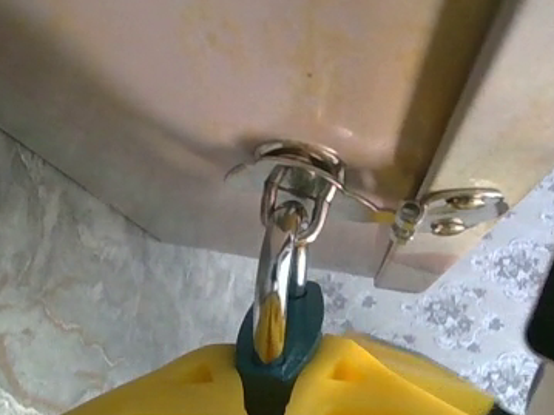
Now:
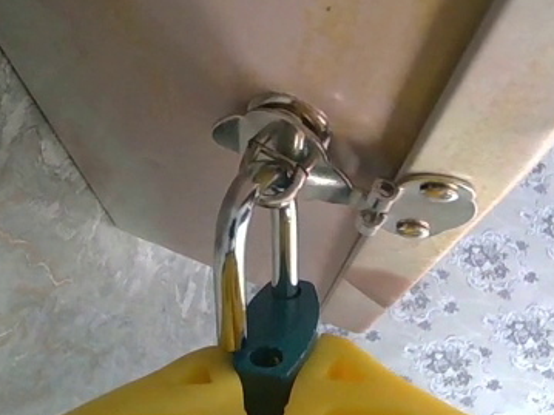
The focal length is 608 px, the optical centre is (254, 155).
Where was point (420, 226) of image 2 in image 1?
[454, 224]
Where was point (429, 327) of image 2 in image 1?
[479, 349]
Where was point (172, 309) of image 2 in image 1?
hidden
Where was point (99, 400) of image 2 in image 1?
on the gripper
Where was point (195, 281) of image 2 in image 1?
hidden
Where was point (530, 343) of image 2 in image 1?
out of view
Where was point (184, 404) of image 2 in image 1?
on the gripper
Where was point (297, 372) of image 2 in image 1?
on the gripper
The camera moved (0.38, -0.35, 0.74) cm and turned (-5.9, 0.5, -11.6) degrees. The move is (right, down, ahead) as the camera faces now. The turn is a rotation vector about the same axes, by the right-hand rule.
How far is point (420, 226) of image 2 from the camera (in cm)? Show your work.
In image 1: (454, 224)
Lens distortion: small
Corrected for the turn = (454, 224) rotated by (5.9, -0.5, 11.6) degrees = (435, 199)
Parallax in y = 199 - 226 = -27 px
Pixels from centre = 199 - 155 = 44 px
Depth = (focal length * move down - pixels from centre * move ahead) / parallax = (608 * (-0.35) - 44 * 0.74) / (-27) = (-212.8 - 32.56) / (-27) = -245.36 / (-27) = 9.1 cm
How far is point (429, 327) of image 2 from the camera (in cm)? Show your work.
In image 1: (479, 349)
Lens distortion: small
Corrected for the turn = (479, 349) rotated by (5.9, -0.5, 11.6) degrees = (430, 321)
Parallax in y = 321 - 327 = -6 px, too small to triangulate
Estimated depth ≈ 63.2 cm
